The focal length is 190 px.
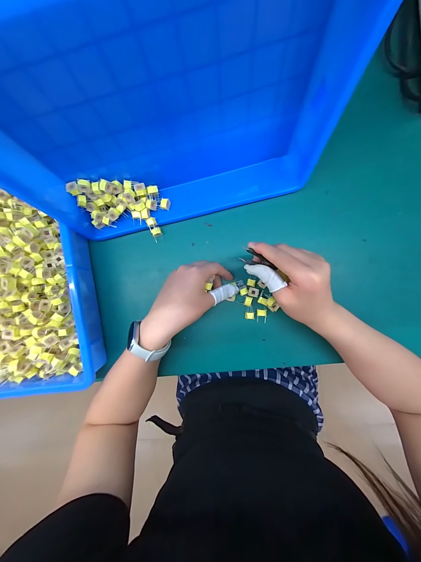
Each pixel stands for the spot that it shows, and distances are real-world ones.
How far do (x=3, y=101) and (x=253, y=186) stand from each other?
1.002 feet

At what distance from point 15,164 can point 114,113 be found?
0.123 meters

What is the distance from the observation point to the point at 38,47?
0.151 m

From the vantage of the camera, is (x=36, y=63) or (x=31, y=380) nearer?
(x=36, y=63)

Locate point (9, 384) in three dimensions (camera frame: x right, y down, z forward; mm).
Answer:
(-338, 175, 325)

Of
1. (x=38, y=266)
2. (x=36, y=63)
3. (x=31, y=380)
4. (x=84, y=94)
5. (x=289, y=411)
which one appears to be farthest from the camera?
(x=289, y=411)

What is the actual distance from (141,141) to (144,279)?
0.664 ft

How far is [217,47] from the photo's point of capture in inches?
6.91

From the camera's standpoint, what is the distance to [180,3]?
15.0 cm

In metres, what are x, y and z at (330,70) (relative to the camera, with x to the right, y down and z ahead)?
(0.117, -0.206, 0.190)

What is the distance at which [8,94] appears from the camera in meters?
0.177

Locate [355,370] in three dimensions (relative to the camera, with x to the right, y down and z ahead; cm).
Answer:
(21.6, 13.3, 28.7)

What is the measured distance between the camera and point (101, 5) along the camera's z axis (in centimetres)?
13.9

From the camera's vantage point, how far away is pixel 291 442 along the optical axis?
14.48 inches

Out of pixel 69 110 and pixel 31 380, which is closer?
pixel 69 110

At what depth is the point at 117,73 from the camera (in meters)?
0.179

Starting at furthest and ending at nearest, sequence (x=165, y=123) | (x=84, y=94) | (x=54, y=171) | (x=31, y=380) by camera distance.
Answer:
(x=31, y=380) → (x=54, y=171) → (x=165, y=123) → (x=84, y=94)

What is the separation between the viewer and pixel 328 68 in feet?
0.625

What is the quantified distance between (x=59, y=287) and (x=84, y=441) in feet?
0.736

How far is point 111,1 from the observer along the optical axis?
139 millimetres

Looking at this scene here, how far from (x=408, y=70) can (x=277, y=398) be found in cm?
60.3

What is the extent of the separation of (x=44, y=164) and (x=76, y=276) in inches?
5.82
